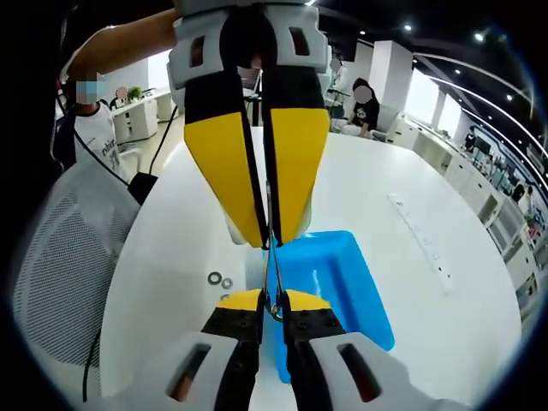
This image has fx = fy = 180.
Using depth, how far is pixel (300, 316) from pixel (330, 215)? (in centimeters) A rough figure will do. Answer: roughly 27cm
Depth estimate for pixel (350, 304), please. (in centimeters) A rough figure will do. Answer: Somewhere near 20cm.
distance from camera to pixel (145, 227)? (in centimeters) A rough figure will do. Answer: I'd estimate 26cm.
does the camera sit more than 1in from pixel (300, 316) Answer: yes
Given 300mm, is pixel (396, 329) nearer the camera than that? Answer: yes
